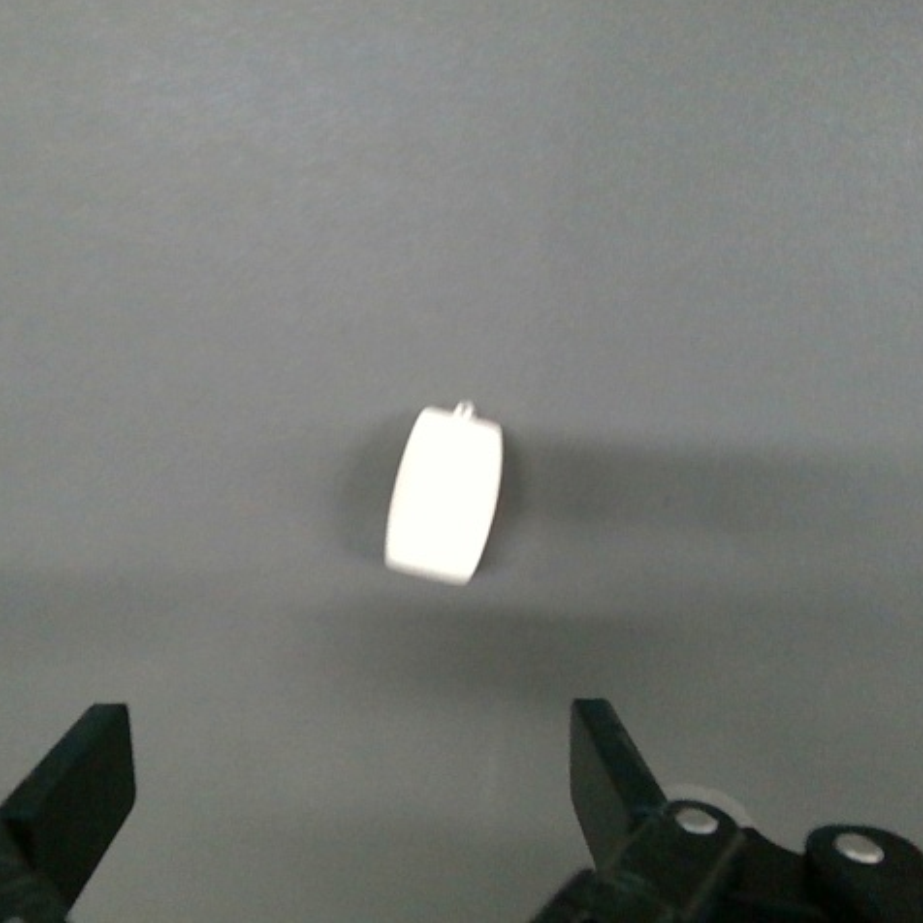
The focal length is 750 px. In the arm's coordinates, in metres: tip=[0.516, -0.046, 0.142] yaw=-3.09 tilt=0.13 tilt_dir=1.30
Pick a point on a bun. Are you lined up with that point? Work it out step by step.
Bun: pixel (446, 497)
Going straight down, the gripper lands at: (390, 545)
Offset right in the image ≈ 0.022 m
Offset up in the image ≈ 0.028 m
Image right, in the arm's axes = (cos(yaw), sin(yaw)) = (cos(-3.09), sin(-3.09)) = (-0.999, -0.052)
Image up, in the arm's axes = (-sin(yaw), cos(yaw)) = (0.052, -0.999)
Move = offset right × image right + offset up × image up = 0.022 × (-0.999, -0.052) + 0.028 × (0.052, -0.999) = (-0.021, -0.029) m
Goal = tip + move = (0.516, -0.046) + (-0.021, -0.029) = (0.495, -0.075) m
Length of the move = √((-0.021)² + (-0.029)²) = 0.036 m
Lined up (within 0.02 m)? 0.036 ≥ 0.02, so no
